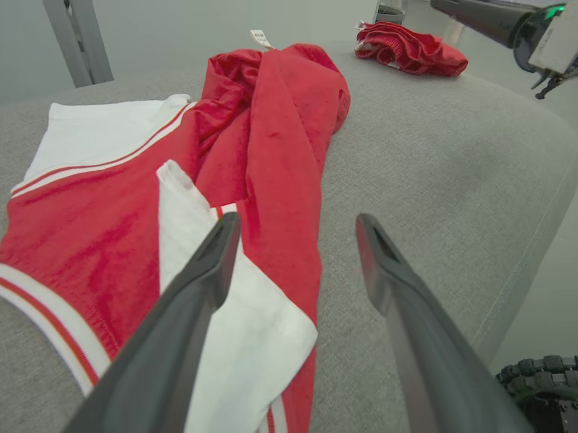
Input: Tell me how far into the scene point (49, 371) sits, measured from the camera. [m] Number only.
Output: 0.137
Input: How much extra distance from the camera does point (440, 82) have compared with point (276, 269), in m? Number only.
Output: 0.280
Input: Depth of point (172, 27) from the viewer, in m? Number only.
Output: 0.628
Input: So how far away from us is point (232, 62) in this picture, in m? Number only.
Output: 0.265
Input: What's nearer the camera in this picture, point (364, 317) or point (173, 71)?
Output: point (364, 317)
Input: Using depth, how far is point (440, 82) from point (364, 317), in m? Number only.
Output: 0.424
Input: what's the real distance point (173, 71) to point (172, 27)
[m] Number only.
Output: 0.357
